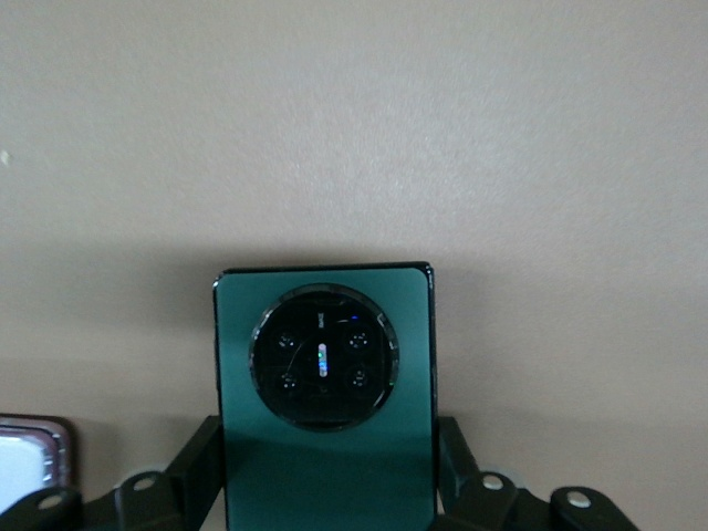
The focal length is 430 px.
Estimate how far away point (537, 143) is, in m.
0.16
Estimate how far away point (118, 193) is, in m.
0.15
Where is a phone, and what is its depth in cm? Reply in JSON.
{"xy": [325, 349], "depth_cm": 12.7}
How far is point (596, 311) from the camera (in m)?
0.17
